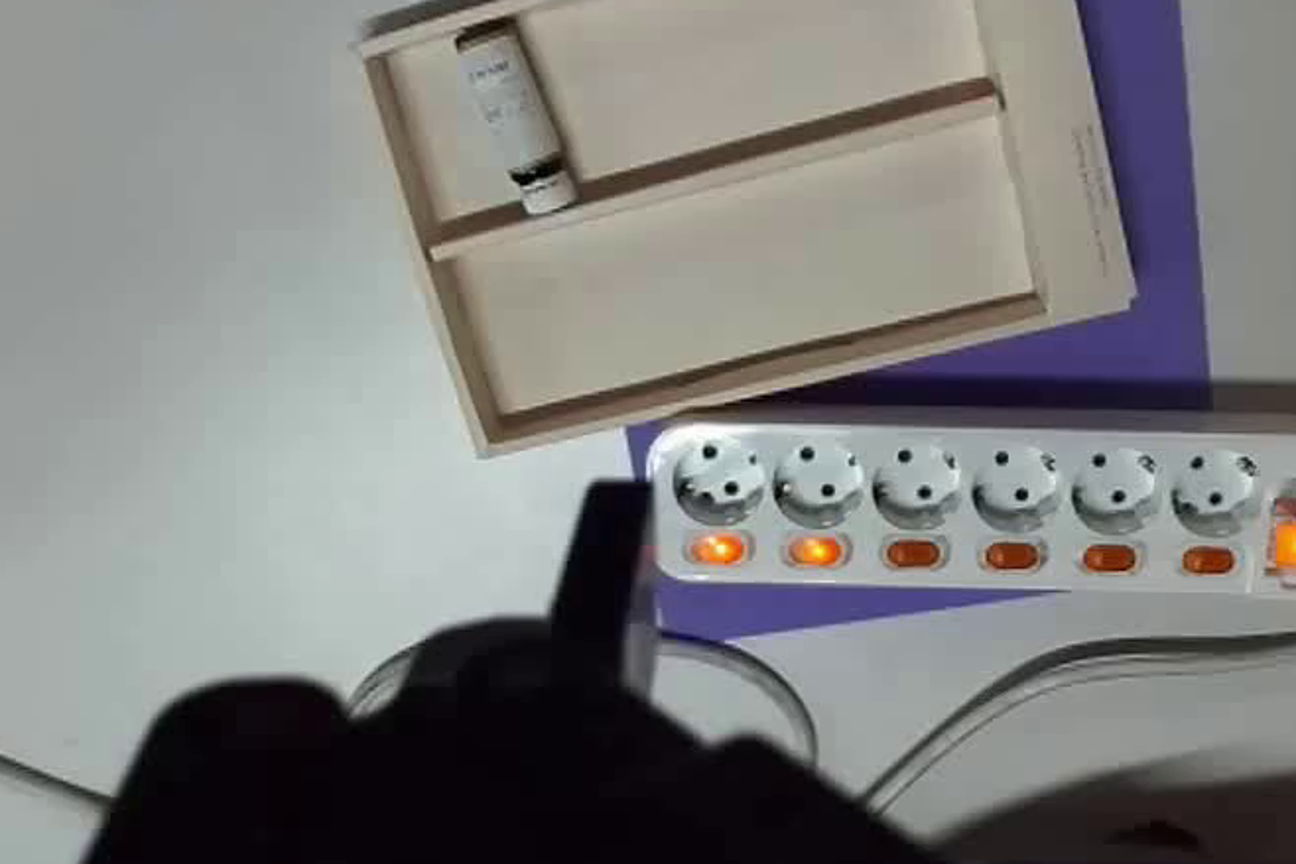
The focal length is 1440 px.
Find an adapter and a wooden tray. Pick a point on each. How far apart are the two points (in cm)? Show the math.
Adapter: pixel (1017, 514), depth ≈ 61.9 cm
Wooden tray: pixel (1044, 87), depth ≈ 58.7 cm
Difference across the image ≈ 17.7 cm
Depth difference = 61.9 − 58.7 = 3.2 cm
Straight-line distance = √(difference across the image² + depth difference²) = √(17.7² + 3.2²) = 18.0 cm
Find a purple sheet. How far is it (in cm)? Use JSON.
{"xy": [1159, 138], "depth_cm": 60.4}
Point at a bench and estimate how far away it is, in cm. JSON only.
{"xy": [103, 315], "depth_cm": 62.3}
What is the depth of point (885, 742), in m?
0.680
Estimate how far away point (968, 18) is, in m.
0.589
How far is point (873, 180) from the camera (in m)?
0.606
